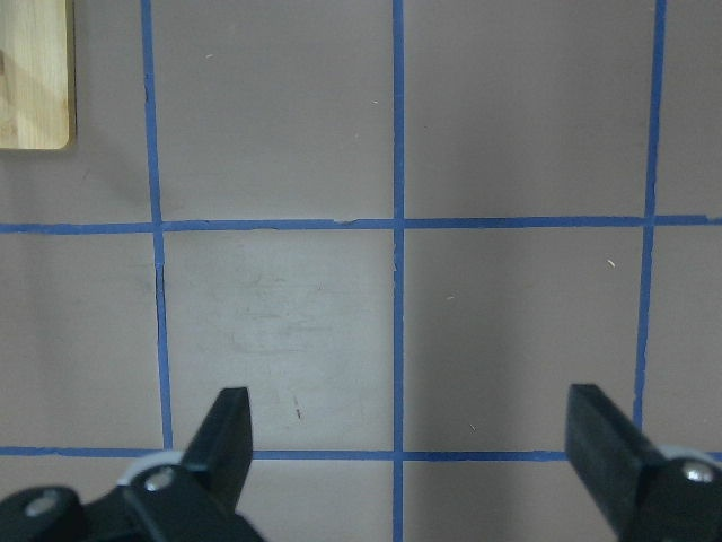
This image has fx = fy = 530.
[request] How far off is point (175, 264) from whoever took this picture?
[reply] Roughly 52.6 centimetres.
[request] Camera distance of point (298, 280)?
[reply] Roughly 52.4 centimetres.
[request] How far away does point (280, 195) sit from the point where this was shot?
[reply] Roughly 51.5 centimetres.
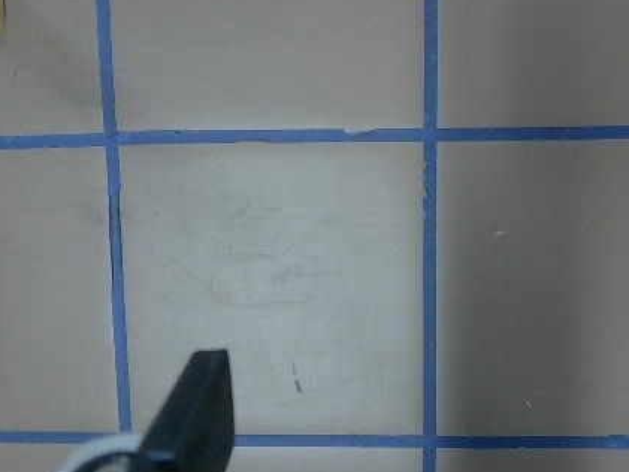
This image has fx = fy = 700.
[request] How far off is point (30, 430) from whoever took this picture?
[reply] Roughly 59.2 centimetres.
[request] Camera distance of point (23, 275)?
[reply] Roughly 56.9 centimetres.
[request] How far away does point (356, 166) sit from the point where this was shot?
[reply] Roughly 51.7 centimetres.
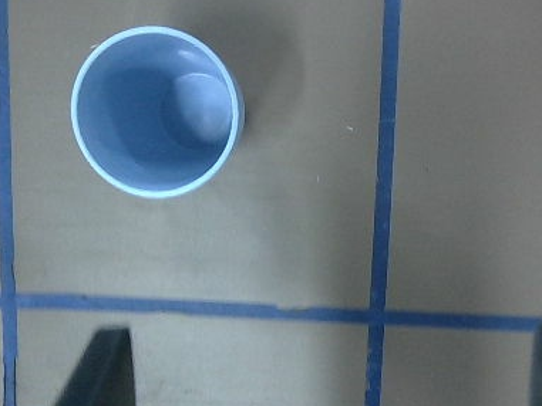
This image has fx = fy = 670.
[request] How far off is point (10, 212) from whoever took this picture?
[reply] Roughly 42.8 centimetres.
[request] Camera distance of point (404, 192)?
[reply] Roughly 40.5 centimetres.
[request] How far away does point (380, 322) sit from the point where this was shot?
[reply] Roughly 41.8 centimetres.
